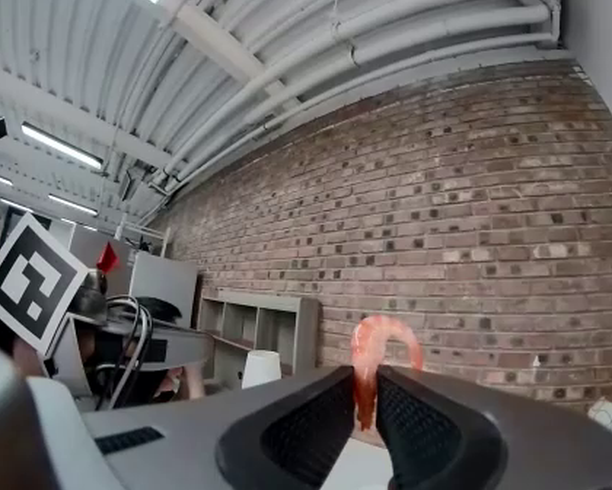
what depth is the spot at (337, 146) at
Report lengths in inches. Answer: 48.8 in
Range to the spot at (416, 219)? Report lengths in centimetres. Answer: 79.4 cm
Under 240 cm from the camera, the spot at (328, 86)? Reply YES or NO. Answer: YES
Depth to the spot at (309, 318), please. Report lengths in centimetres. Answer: 91.3 cm
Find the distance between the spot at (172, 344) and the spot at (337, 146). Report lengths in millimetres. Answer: 1286 mm
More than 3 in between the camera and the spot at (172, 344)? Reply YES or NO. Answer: YES
